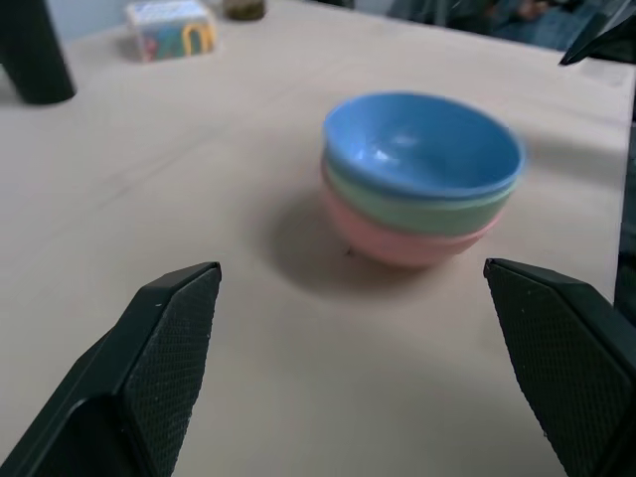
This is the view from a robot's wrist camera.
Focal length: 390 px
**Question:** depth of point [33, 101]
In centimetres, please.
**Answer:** Approx. 46.5 cm.

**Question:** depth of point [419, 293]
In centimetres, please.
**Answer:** Approx. 27.3 cm.

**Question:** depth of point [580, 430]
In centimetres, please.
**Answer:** Approx. 6.7 cm.

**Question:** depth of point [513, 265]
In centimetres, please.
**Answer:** Approx. 9.0 cm.

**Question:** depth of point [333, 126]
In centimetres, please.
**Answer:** Approx. 27.6 cm.

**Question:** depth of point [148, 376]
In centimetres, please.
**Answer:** Approx. 6.2 cm.

